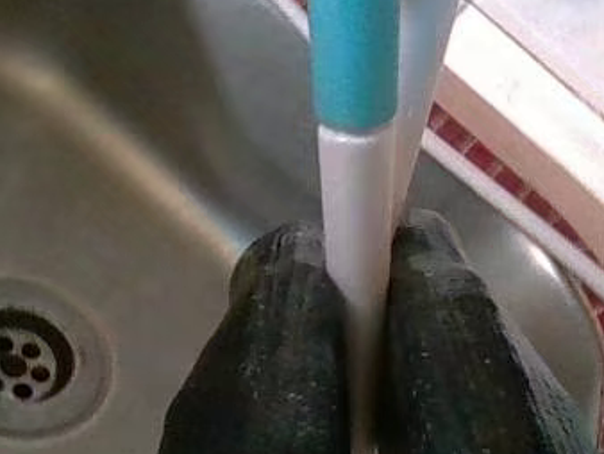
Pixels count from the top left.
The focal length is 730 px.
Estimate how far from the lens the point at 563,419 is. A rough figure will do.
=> 6 centimeters
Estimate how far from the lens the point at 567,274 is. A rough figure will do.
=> 34 centimeters
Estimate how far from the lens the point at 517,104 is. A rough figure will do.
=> 43 centimeters
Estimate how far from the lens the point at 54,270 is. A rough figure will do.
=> 38 centimeters
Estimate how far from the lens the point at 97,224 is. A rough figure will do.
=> 41 centimeters
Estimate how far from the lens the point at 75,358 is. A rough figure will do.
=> 35 centimeters
